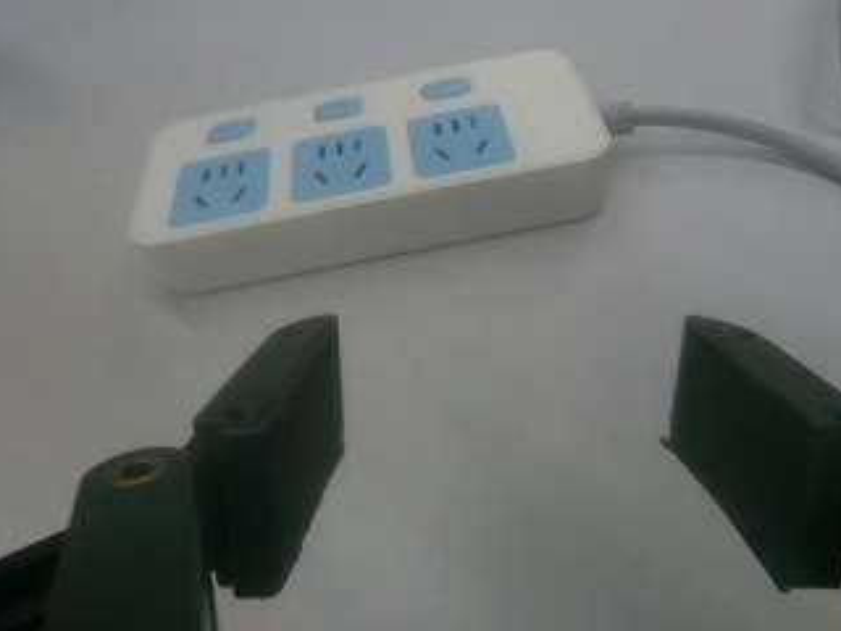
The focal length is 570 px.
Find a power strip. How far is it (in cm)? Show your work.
Location: (429, 159)
Endpoints: (132, 216), (602, 126)
Apparent size = √((602 − 132)² + (216 − 126)²) = 479 px
Actual size ≈ 16.5 cm
Distance from the camera = focal length × actual size / apparent size = 570 × 16.5 / 479 = 19.6 cm
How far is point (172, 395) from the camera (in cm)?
18.8
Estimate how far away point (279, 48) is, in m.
0.307
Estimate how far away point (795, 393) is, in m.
0.073
